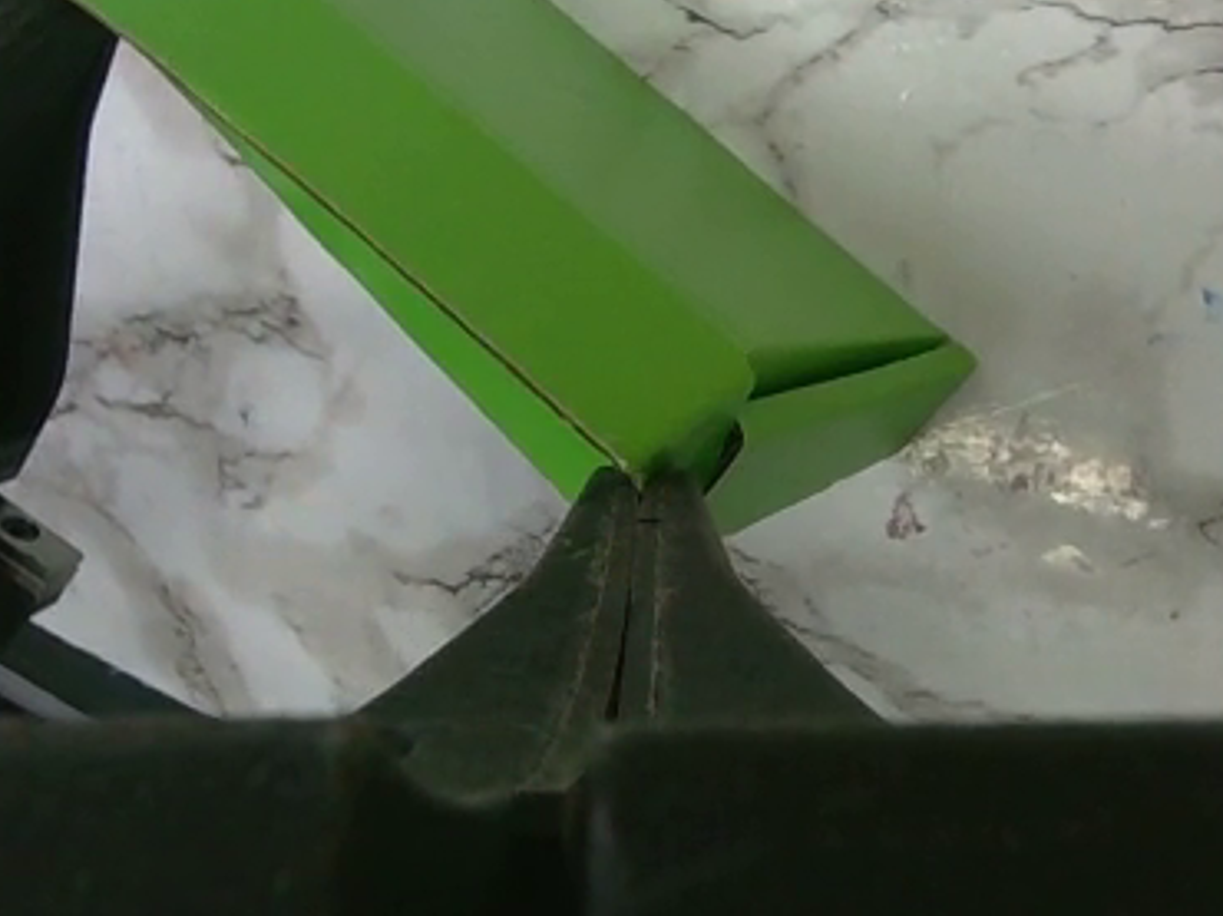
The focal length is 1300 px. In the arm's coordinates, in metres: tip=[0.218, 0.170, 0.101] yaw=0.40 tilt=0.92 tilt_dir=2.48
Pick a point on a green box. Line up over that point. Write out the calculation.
Green box: at (606, 279)
Spot straight below the gripper: (792, 448)
Gap right in the image ≈ -0.005 m
Gap up in the image ≈ 0.025 m
Image right, in the arm's axes = (cos(yaw), sin(yaw)) = (cos(0.40), sin(0.40)) = (0.921, 0.389)
Image up, in the arm's axes = (-sin(yaw), cos(yaw)) = (-0.389, 0.921)
Move = gap right · image right + gap up · image up = -0.005 · (0.921, 0.389) + 0.025 · (-0.389, 0.921) = (-0.014, 0.021) m
New position = tip + move = (0.218, 0.170) + (-0.014, 0.021) = (0.204, 0.191) m
Length of the move = √((-0.014)² + 0.021²) = 0.025 m
Lined up already (within 0.02 m)? 0.025 ≥ 0.02, so no
